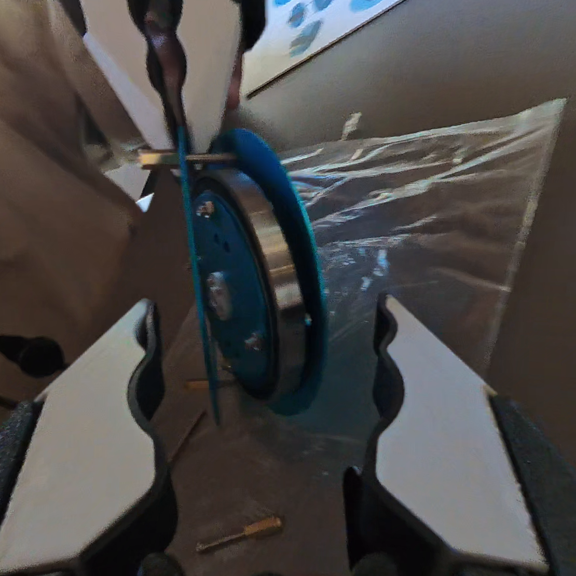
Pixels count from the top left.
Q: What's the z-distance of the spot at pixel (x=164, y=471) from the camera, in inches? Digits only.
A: 2.8
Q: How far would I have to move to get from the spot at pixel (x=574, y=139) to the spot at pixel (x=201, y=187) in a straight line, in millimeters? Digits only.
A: 164
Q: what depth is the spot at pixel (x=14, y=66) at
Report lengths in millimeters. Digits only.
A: 347
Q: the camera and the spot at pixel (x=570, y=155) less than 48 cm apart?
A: Yes.
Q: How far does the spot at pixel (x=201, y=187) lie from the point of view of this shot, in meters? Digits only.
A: 0.158
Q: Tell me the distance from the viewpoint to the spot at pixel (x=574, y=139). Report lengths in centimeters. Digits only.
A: 19.9
